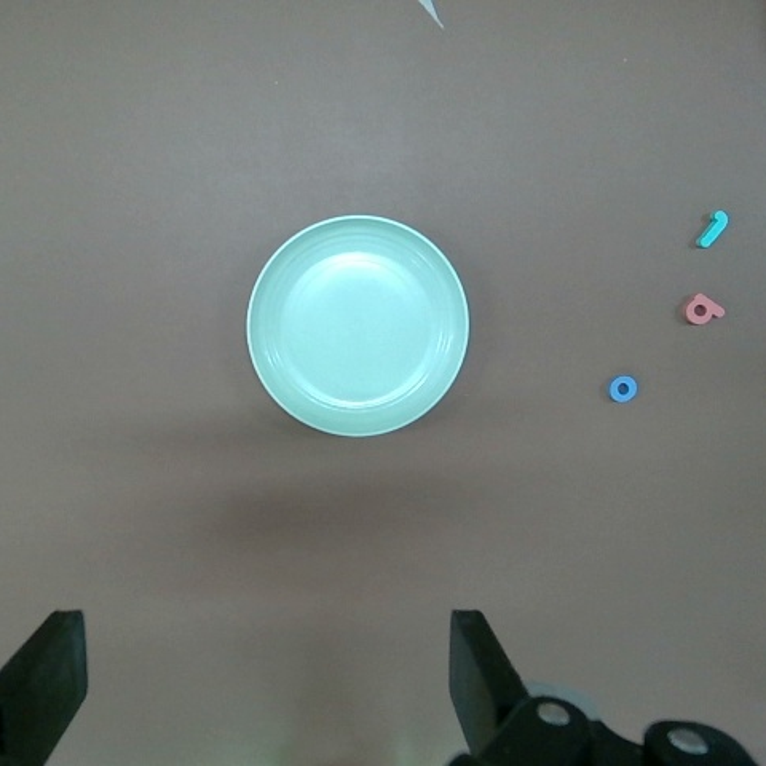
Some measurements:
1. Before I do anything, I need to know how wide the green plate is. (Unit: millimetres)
Maybe 198 millimetres.
